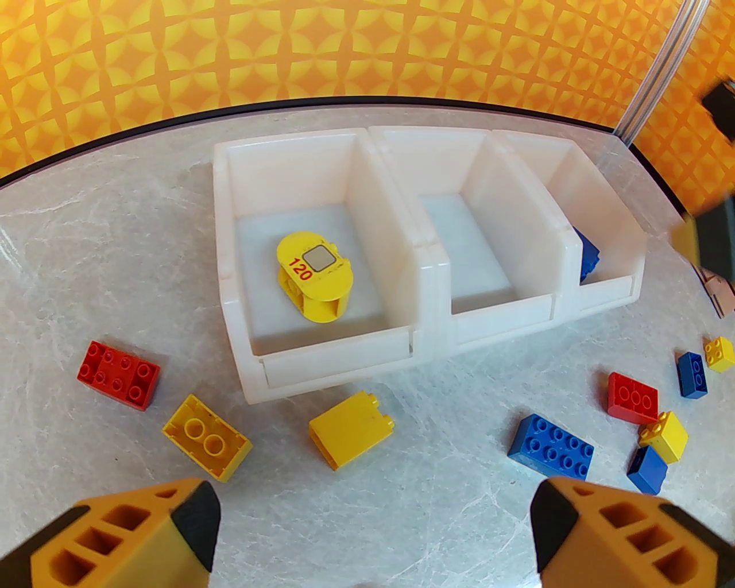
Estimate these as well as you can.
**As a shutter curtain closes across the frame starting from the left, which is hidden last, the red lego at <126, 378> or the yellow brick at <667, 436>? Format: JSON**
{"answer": "the yellow brick"}

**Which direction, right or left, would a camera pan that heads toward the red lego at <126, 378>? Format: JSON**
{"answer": "left"}

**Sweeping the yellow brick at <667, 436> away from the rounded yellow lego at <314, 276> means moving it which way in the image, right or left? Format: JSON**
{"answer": "right"}

